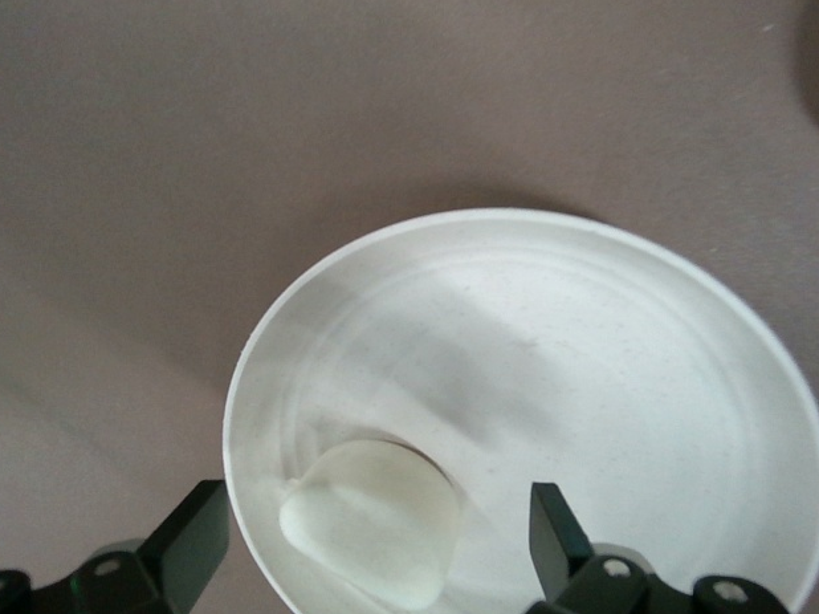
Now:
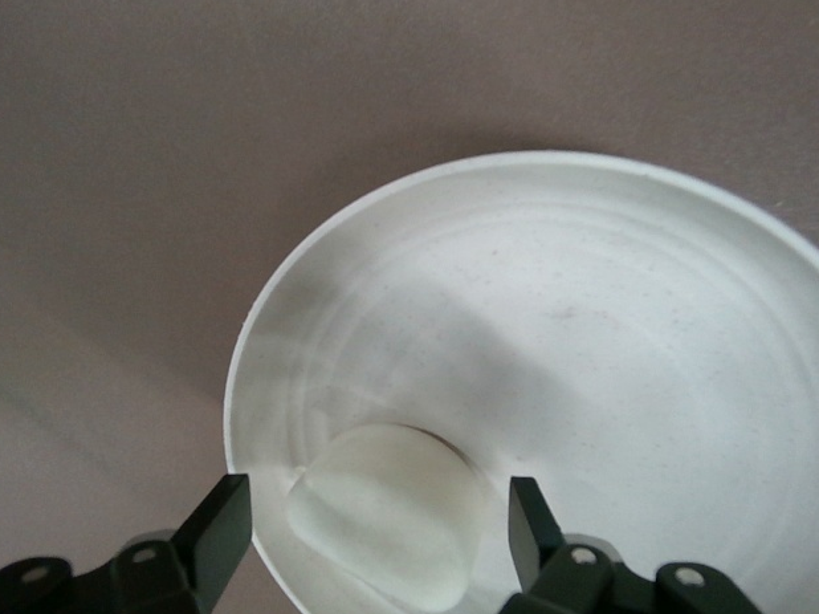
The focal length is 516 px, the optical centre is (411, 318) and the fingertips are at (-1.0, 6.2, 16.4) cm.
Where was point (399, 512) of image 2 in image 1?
[382, 521]
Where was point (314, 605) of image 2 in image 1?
[305, 605]
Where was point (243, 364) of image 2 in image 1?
[241, 387]
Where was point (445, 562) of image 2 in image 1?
[424, 565]
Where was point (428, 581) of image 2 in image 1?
[409, 582]
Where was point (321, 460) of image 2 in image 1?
[312, 473]
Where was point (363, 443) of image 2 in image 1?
[351, 457]
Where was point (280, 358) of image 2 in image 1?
[274, 381]
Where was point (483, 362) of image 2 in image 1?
[457, 385]
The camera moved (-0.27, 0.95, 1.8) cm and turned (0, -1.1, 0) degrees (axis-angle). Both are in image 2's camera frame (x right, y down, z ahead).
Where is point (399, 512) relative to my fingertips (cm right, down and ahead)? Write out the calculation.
Same point in image 1: (382, 521)
Lens distortion: small
Without the rotation = (382, 521) rotated by (0, 1.1, 0) degrees = (392, 521)
Parallax in y = 521 − 512 = 9 px, too small to triangulate
Estimated depth ≈ 15.9 cm
Right of the camera = (x − centre x) × depth ÷ focal length = (399 − 411) × 15.9 ÷ 516 = -0.4 cm
Down from the camera = (y − centre y) × depth ÷ focal length = (512 − 318) × 15.9 ÷ 516 = 6.0 cm
Offset = (right, down, depth) − fingertips = (-0.4, 6.0, 15.9) − (-1.0, 6.2, 16.4) = (0.6, -0.2, -0.5) cm
Between the fingers? yes
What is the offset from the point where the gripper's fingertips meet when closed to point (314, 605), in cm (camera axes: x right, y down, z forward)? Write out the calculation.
Same point in image 1: (305, 605)
Lens distortion: small
Without the rotation = (305, 605) rotated by (0, 1.1, 0) degrees = (315, 604)
Parallax in x = 315 − 314 = 1 px, too small to triangulate
Estimated depth ≈ 19.3 cm
Right of the camera = (x − centre x) × depth ÷ focal length = (314 − 411) × 19.3 ÷ 516 = -3.6 cm
Down from the camera = (y − centre y) × depth ÷ focal length = (605 − 318) × 19.3 ÷ 516 = 10.7 cm
Offset = (right, down, depth) − fingertips = (-3.6, 10.7, 19.3) − (-1.0, 6.2, 16.4) = (-2.6, 4.5, 2.9) cm
Between the fingers? no
